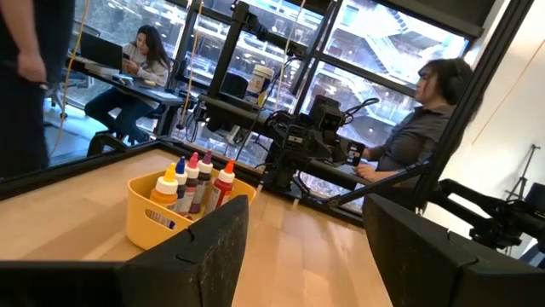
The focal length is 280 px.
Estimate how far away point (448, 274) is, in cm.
5.9
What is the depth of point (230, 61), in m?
1.157
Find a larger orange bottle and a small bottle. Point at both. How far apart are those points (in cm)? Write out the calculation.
Larger orange bottle: at (163, 196), depth ~ 36.6 cm
Small bottle: at (205, 163), depth ~ 48.9 cm
Difference across the image ~ 4.8 cm
Depth difference = 48.9 - 36.6 = 12.3 cm
Distance = sqrt(difference across the image**2 + depth difference**2) = sqrt(4.8**2 + 12.3**2) = 13.2 cm
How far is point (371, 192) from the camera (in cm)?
75.2
